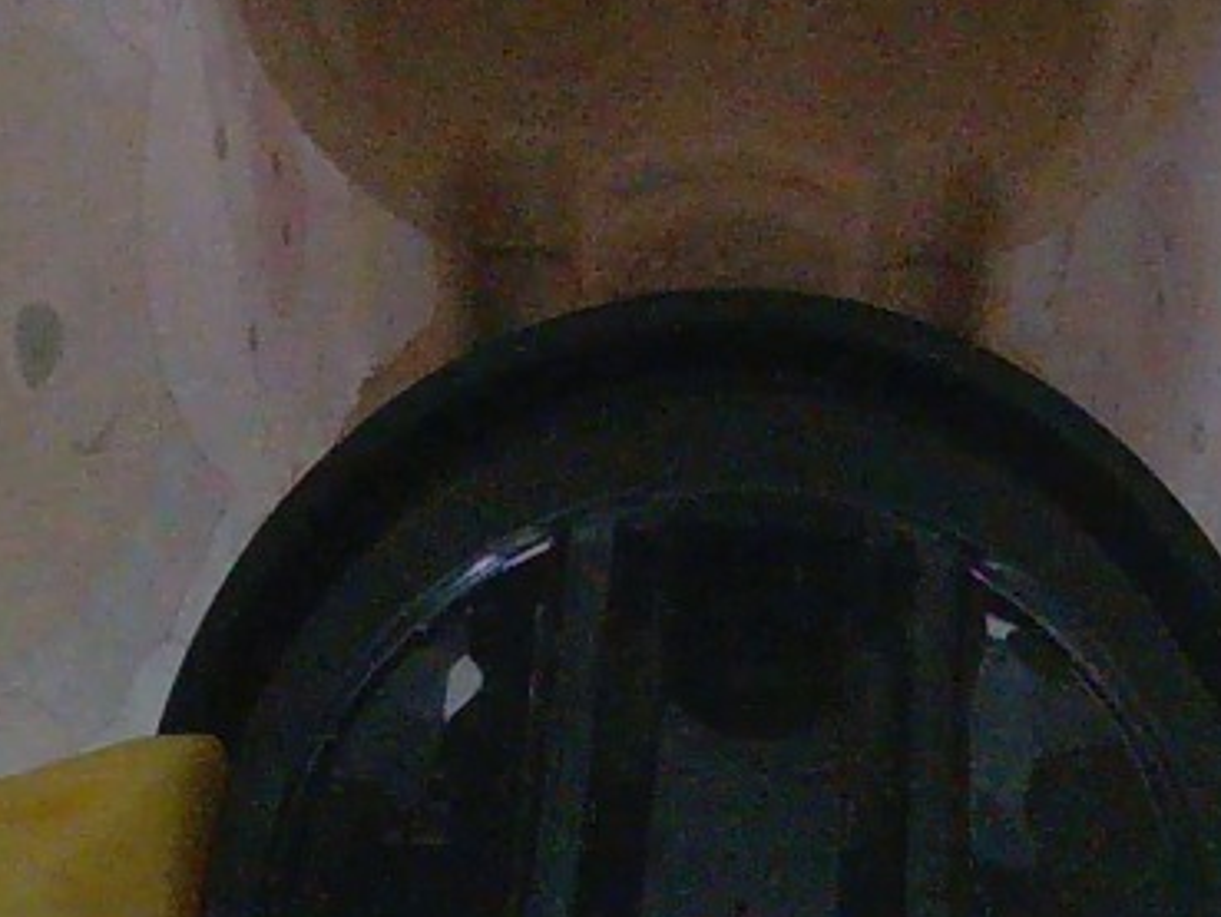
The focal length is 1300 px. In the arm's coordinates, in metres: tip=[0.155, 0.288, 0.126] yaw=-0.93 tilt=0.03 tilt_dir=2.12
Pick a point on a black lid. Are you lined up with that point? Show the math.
Black lid: pixel (726, 696)
Going straight down, the gripper lands at: (733, 788)
Error right in the picture ≈ 0.000 m
Error up in the picture ≈ 0.011 m
Picture right, in the arm's axes = (cos(yaw), sin(yaw)) = (cos(-0.93), sin(-0.93)) = (0.598, -0.802)
Picture up, in the arm's axes = (-sin(yaw), cos(yaw)) = (0.802, 0.598)
Move = error right × picture right + error up × picture up = 0.000 × (0.598, -0.802) + 0.011 × (0.802, 0.598) = (0.009, 0.007) m
New position = tip + move = (0.155, 0.288) + (0.009, 0.007) = (0.164, 0.295) m
Length of the move = √(0.009² + 0.007²) = 0.011 m
Lined up (within 0.02 m)? 0.011 < 0.02, so yes
